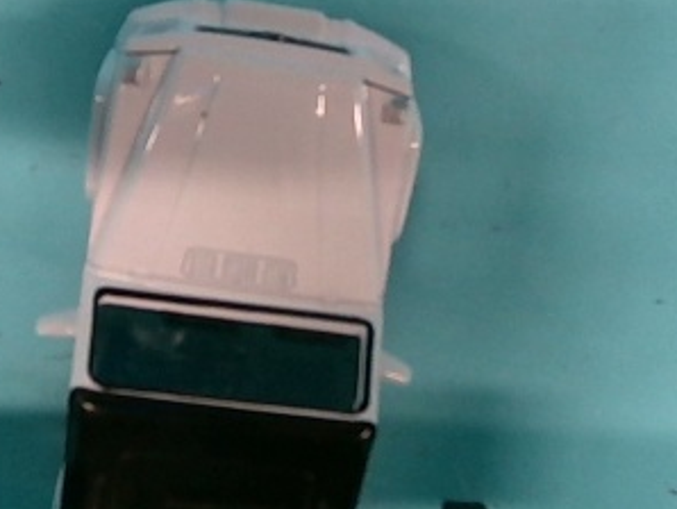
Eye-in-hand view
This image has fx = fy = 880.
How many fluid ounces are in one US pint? 16 fluid ounces
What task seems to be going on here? Possibly picking up a toy car
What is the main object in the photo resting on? The white toy car is resting on a plain teal surface.
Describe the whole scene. A white toy car, shaped like a boxy off-road vehicle, is seen from above on a plain teal surface. It has a dark windshield, a black roof and small white side mirrors, and its rear is cut off by the bottom of the photo. A small black shape also pokes in at the bottom edge.
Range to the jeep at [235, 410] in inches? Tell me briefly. Approximately 4.7 in.
